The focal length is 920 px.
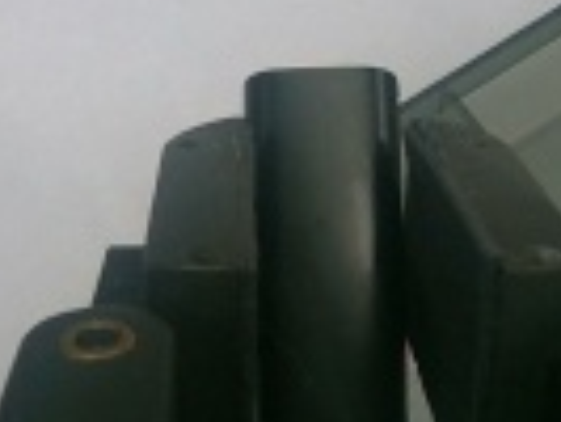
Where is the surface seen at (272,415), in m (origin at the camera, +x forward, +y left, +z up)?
(0.092, 0.001, -0.021)

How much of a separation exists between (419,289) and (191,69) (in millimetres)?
111

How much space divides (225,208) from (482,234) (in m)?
0.025

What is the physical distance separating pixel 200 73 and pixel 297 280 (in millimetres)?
104

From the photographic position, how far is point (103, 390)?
0.221 ft

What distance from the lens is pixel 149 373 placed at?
2.72 inches

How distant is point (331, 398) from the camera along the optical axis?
9.1 centimetres

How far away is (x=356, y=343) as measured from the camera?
0.092 metres

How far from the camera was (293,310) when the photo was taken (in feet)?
0.309

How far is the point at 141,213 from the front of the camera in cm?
18.3

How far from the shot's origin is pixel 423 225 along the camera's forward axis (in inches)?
3.64

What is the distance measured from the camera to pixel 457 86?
0.145 metres

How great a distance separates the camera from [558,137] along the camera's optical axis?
17.9 cm

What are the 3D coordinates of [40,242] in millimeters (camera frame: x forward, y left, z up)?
(183, 48, -6)

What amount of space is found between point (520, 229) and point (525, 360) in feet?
0.037

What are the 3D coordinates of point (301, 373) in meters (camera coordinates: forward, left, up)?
(0.092, -0.002, -0.016)

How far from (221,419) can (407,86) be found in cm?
11.8
